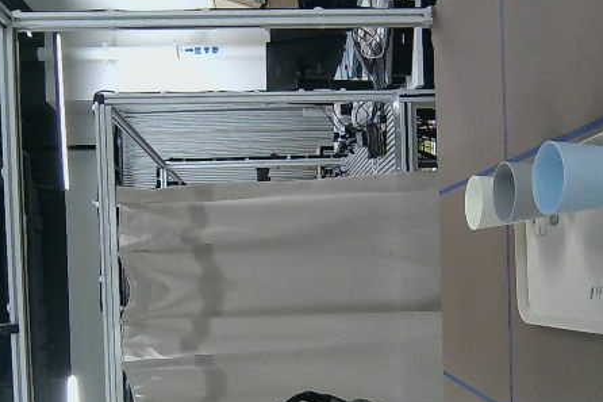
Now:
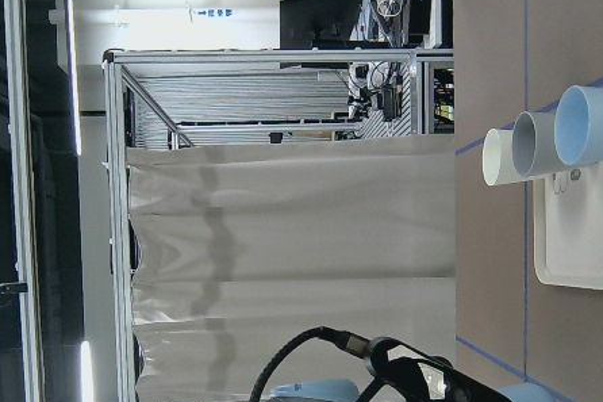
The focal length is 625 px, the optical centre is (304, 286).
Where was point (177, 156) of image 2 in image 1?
[167, 194]
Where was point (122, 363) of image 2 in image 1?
[111, 400]
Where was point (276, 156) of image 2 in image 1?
[264, 194]
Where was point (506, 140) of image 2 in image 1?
[487, 186]
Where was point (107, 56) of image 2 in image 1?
[98, 98]
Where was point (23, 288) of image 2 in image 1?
[15, 330]
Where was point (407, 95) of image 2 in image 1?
[391, 133]
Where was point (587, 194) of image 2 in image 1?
[565, 238]
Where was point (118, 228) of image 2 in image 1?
[108, 265]
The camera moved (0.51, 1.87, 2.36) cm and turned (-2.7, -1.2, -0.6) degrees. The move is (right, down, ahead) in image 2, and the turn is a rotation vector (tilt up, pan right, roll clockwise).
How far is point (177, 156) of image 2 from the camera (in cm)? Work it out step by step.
In image 1: (167, 194)
Lens distortion: small
Corrected for the turn = (167, 194) rotated by (2.7, 1.2, 0.6) degrees = (181, 163)
Shift in y = 163 − 156 = 7 px, too small to triangulate
Depth by eye ≈ 190.9 cm
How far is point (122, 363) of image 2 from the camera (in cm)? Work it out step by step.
In image 1: (111, 400)
Lens distortion: small
Corrected for the turn = (111, 400) rotated by (2.7, 1.2, 0.6) degrees = (126, 367)
Shift in x = 126 − 122 = 4 px, too small to triangulate
Depth by eye ≈ 194.4 cm
